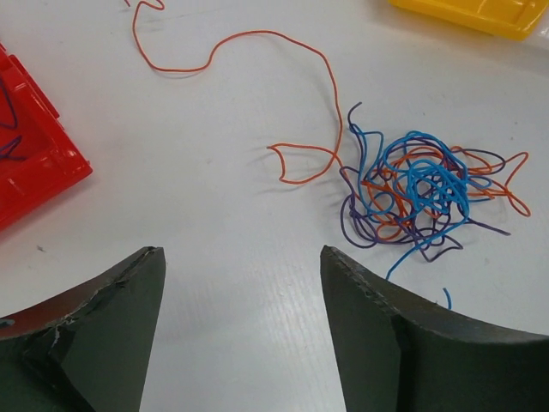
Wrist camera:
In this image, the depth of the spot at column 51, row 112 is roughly 0.233 meters.
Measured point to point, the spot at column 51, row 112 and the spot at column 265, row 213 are 0.161 meters apart.
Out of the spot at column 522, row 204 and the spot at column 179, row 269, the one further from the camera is the spot at column 522, row 204.
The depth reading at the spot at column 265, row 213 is 0.278 meters.
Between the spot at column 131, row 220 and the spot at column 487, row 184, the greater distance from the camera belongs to the spot at column 487, row 184.
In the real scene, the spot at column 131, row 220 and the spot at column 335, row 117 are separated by 0.181 meters, point to point.
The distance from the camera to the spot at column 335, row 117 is 0.311 meters.
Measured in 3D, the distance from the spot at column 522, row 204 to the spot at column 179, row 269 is 0.273 meters.
